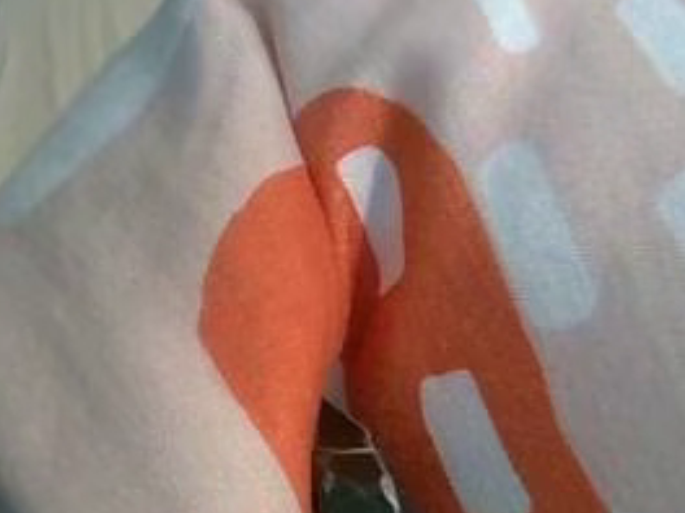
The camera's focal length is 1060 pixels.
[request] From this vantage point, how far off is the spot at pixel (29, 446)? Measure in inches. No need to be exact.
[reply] 3in
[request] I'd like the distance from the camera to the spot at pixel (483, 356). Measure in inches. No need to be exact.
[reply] 4in
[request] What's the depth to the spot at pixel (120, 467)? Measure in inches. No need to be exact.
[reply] 3in
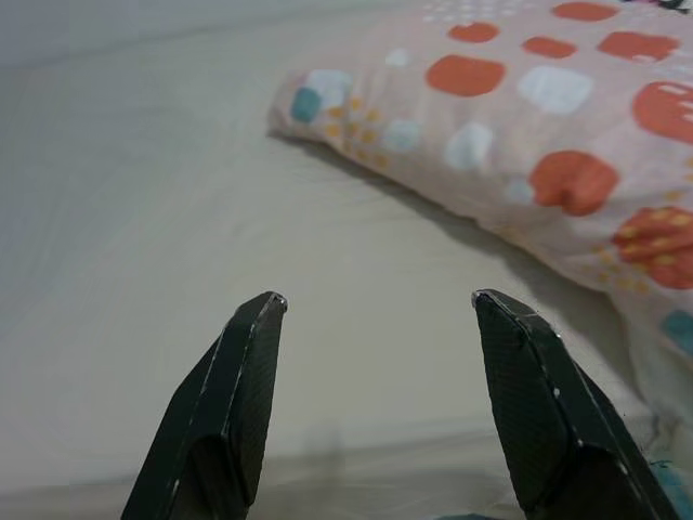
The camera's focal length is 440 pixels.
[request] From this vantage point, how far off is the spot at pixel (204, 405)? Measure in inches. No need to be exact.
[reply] 3in
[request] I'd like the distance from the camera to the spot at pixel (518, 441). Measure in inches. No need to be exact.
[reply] 3in
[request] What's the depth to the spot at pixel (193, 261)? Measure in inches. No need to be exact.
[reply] 19in
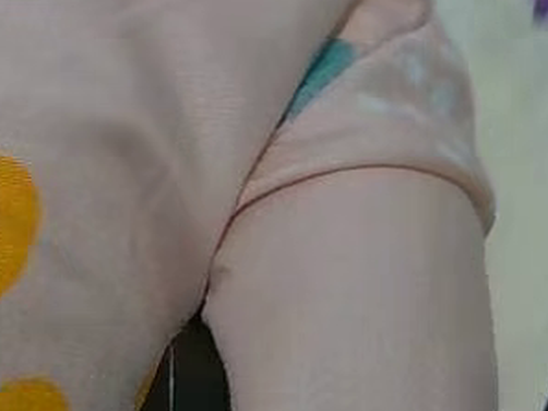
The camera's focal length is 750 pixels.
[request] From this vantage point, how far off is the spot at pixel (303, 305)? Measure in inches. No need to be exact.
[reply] 3in
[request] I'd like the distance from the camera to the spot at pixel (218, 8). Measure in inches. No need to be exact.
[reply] 5in
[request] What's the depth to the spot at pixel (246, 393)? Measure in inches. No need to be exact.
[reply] 3in
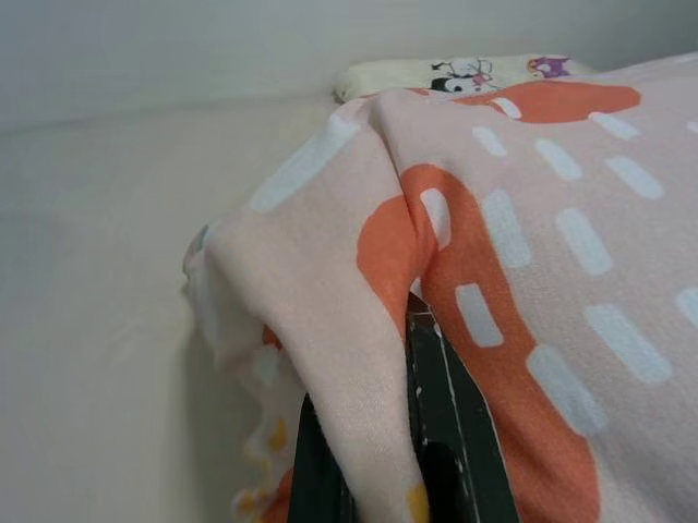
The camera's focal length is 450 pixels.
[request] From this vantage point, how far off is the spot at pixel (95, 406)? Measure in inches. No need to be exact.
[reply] 17in
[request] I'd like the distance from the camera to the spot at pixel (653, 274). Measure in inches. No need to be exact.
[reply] 4in
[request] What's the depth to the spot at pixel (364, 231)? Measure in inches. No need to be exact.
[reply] 4in
